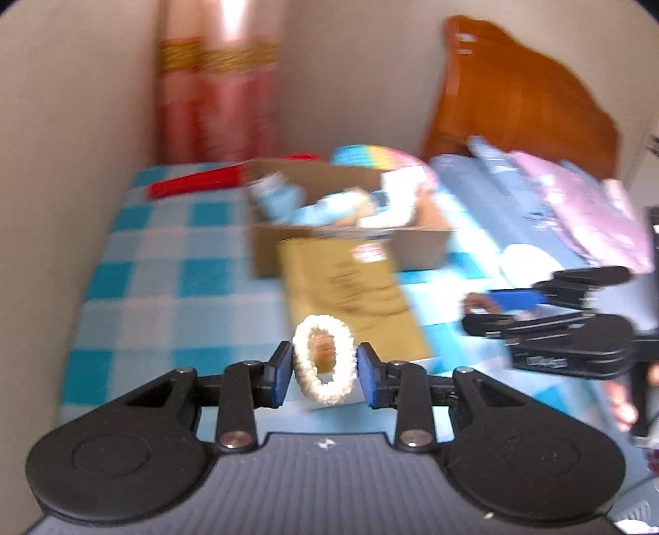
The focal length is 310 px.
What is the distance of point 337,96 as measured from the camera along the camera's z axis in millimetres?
1031

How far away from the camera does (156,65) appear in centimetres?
41.1

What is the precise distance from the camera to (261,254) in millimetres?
283

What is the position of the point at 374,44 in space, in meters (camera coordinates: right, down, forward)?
(0.183, -0.869, 0.892)

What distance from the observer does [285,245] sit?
26.3cm

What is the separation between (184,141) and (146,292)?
41.7cm

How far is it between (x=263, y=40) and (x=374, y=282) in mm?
536

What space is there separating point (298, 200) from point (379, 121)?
998mm

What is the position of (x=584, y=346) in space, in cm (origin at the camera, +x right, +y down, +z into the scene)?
(14.3, 3.8, 12.2)

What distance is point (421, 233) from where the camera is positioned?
31.2 cm

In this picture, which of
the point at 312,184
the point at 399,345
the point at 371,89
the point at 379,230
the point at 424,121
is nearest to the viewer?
the point at 399,345

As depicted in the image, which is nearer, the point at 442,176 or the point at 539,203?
the point at 539,203

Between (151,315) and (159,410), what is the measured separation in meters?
0.225

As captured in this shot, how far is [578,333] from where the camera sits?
13.4 centimetres

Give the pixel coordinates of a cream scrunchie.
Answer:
[323,360]

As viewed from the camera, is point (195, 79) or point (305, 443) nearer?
point (305, 443)

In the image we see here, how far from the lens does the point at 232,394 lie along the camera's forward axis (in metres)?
0.079

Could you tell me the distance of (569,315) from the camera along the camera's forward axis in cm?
15.3
